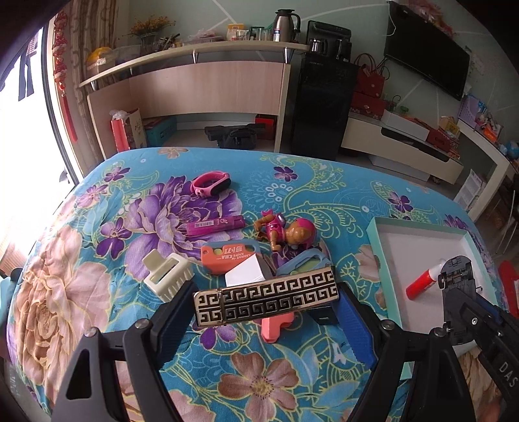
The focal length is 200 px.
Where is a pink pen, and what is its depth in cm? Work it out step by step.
Location: (233, 221)
Edges: (186, 230), (244, 220)
Size in the image = sqrt((244 - 186)^2 + (230 - 220)^2) = 59 px
Physical size ≈ 8.1 cm
Distance = focal length * physical size / size in the image = 200 * 8.1 / 59 = 27.5 cm
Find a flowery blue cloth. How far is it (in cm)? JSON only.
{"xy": [282, 386], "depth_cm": 14.6}
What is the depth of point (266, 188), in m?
0.329
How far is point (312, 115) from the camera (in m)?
1.065
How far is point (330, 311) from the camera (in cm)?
18.0
